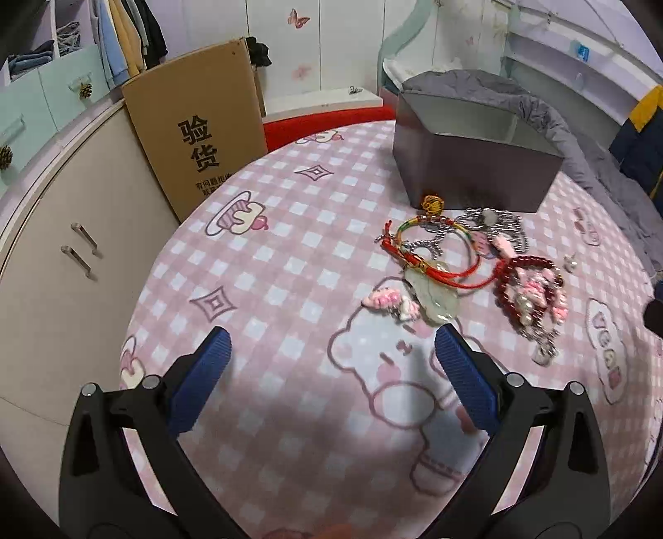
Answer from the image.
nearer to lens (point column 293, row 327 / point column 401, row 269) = Point column 293, row 327
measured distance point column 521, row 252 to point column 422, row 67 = 172.1cm
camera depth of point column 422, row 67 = 127.5cm
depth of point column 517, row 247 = 16.7cm
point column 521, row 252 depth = 16.4cm
